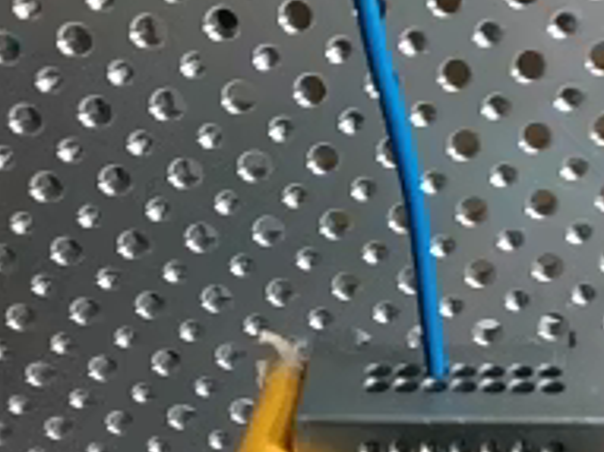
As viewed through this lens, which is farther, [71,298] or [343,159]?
[71,298]

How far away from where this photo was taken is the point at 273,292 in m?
0.292

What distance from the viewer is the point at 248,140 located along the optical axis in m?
0.273

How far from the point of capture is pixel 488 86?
0.256 m

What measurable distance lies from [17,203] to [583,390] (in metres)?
0.208

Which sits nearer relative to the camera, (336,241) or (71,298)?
(336,241)

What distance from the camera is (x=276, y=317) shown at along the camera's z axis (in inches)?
11.54

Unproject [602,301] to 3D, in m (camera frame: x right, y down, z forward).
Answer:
(0.089, 0.023, 0.274)

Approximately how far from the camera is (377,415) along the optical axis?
12.2cm

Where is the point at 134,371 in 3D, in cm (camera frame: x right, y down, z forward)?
(-5.1, 4.5, 30.8)

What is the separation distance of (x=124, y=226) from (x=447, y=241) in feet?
0.309

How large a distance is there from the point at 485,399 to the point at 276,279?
168 mm

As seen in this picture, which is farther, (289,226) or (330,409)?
(289,226)

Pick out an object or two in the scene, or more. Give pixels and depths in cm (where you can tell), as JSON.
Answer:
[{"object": "connector", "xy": [456, 399], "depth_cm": 12.4}, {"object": "blue cable", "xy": [390, 112]}]

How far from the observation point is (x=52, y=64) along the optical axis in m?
0.274

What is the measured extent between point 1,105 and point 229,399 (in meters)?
0.109

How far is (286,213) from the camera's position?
27.9 cm

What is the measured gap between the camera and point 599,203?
0.264m
